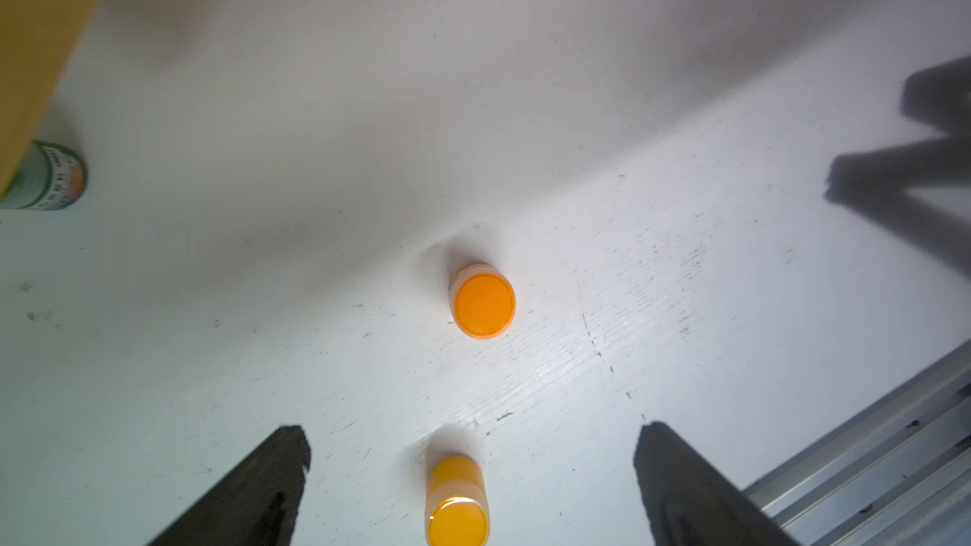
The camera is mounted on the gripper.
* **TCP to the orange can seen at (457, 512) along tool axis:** 1.8 inches
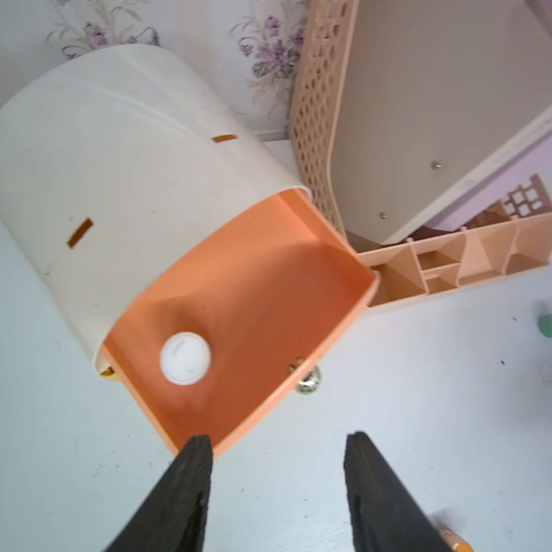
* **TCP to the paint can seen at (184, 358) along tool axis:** 3.9 inches
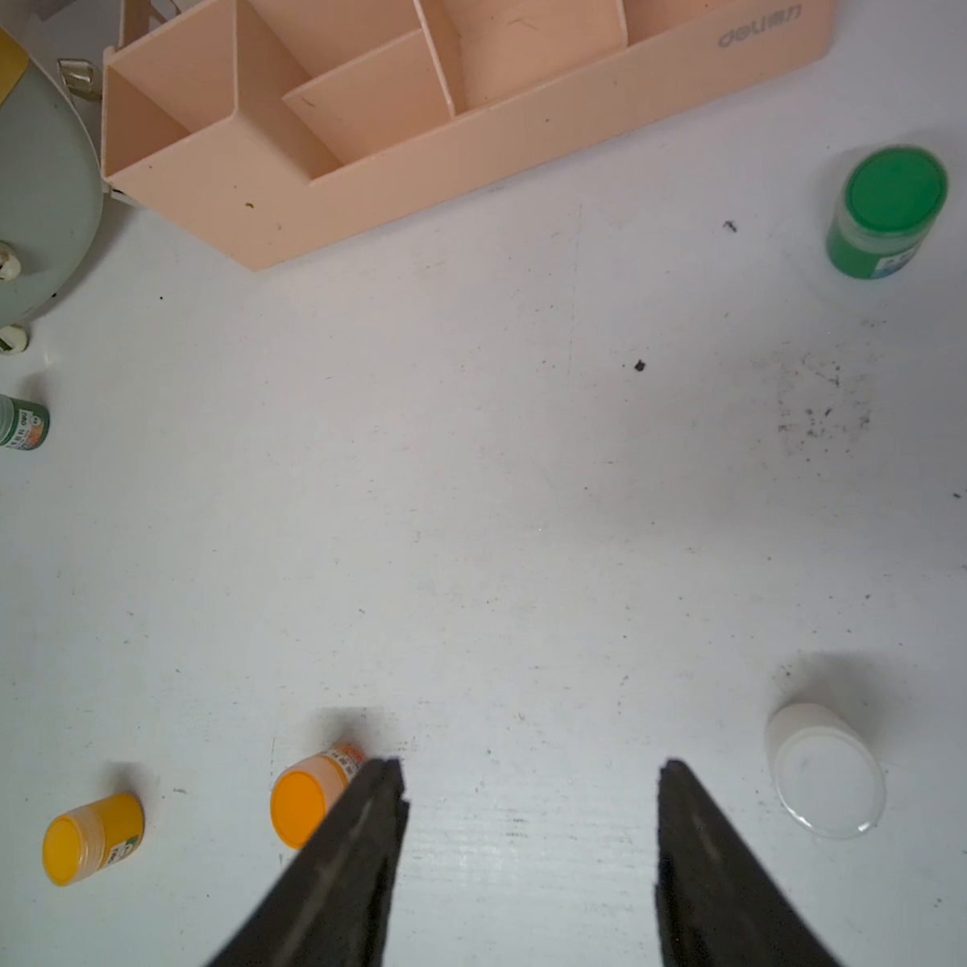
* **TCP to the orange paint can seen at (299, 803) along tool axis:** 3.7 inches
